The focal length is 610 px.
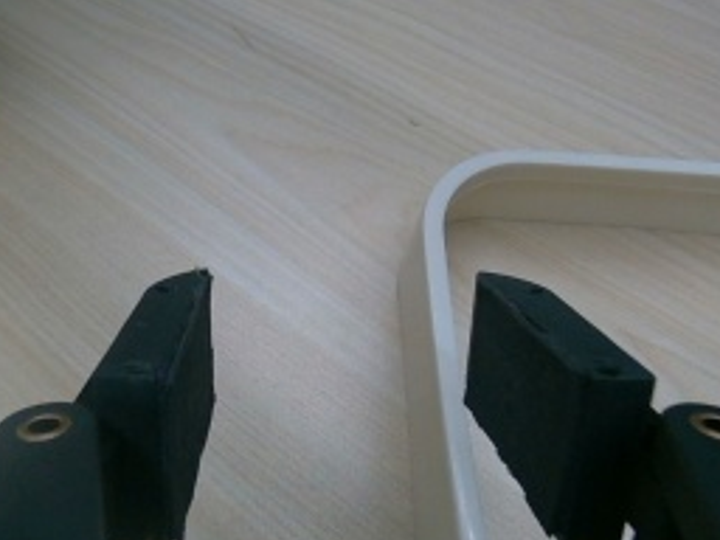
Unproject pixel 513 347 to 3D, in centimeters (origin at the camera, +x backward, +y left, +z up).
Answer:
(-9.0, -2.2, -1.1)

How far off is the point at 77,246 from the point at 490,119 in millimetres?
174

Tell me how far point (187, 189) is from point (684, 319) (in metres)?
0.175

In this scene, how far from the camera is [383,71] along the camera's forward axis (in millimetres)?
275

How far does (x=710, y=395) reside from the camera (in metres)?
0.198

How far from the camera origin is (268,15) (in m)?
0.289

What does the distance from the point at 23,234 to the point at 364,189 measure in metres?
0.120

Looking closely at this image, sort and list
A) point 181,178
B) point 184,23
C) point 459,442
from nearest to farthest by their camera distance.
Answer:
point 459,442, point 181,178, point 184,23

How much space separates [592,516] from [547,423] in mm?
12

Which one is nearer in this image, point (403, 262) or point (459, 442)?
point (459, 442)

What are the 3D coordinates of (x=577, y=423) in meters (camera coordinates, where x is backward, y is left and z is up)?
(-0.075, -0.025, -0.018)

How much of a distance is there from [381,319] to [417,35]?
0.165 meters

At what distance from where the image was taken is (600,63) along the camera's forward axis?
304 mm

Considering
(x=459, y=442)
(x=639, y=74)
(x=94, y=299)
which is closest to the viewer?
(x=459, y=442)

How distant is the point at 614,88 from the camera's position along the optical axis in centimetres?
29.2

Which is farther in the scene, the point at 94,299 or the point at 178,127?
the point at 178,127

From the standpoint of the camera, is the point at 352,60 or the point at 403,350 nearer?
the point at 403,350

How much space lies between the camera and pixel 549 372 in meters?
0.081

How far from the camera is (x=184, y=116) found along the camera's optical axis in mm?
237

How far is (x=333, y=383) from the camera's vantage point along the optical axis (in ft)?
0.582

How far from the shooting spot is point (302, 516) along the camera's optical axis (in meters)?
0.153

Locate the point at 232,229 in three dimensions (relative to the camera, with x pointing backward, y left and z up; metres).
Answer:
(-0.206, 0.044, 0.014)

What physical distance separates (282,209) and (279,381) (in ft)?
0.220
